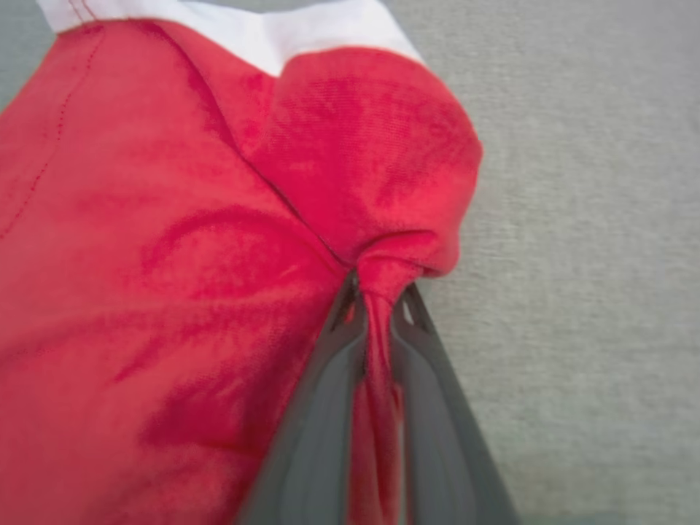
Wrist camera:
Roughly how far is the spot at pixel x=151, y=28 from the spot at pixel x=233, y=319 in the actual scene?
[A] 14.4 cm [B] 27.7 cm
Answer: A
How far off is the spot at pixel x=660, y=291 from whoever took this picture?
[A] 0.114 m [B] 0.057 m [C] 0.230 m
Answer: A
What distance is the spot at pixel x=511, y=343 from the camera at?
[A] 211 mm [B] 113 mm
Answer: B
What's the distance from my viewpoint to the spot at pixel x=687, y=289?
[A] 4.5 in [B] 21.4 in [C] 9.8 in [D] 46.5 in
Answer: A
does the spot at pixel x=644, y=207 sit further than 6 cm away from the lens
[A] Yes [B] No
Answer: A
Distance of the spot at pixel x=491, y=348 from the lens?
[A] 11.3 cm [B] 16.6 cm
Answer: A
